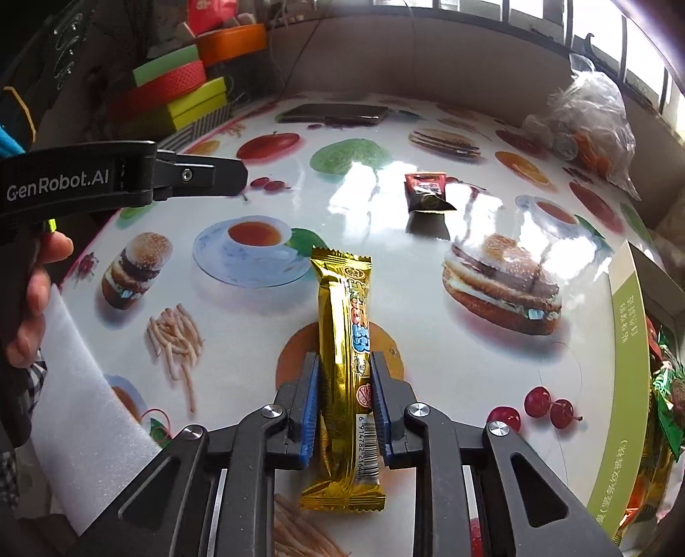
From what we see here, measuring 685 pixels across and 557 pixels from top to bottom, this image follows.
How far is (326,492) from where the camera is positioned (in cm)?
8.0

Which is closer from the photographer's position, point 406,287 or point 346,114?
point 406,287

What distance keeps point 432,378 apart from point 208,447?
10.4 centimetres

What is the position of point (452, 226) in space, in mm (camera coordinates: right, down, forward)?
(83, -49, 181)

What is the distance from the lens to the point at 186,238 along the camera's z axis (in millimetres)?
198

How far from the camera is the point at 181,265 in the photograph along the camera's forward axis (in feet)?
0.589

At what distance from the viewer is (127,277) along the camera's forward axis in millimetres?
180

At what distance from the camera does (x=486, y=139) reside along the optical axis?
286mm

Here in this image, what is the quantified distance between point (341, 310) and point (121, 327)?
17.6cm

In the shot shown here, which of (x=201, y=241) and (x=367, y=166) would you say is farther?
(x=367, y=166)

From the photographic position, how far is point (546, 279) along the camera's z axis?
14.8cm

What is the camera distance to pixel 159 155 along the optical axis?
6.7 cm

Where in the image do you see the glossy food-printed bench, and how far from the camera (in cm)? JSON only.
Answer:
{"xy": [385, 256], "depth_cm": 16.7}

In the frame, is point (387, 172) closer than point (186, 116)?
Yes

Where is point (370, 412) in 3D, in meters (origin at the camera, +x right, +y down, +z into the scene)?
(0.011, 0.047, 0.095)

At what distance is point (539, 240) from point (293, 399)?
0.214 meters

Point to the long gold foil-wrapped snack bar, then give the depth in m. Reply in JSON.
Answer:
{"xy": [344, 342], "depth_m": 0.107}

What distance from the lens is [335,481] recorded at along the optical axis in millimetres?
83

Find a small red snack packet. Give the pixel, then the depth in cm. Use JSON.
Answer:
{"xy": [425, 193], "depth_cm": 18.2}

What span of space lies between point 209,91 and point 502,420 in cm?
61.0
